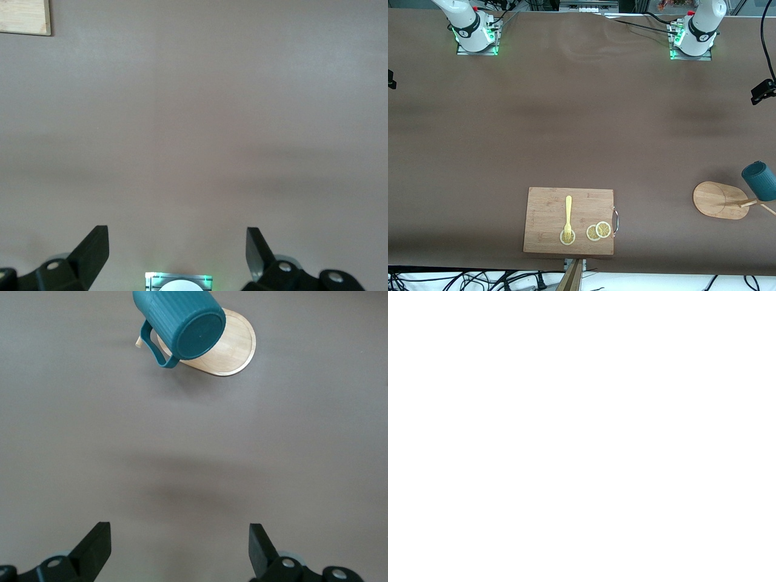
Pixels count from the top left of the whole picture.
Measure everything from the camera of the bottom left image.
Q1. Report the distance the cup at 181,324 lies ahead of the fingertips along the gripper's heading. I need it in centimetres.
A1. The cup at 181,324: 10.9 centimetres.

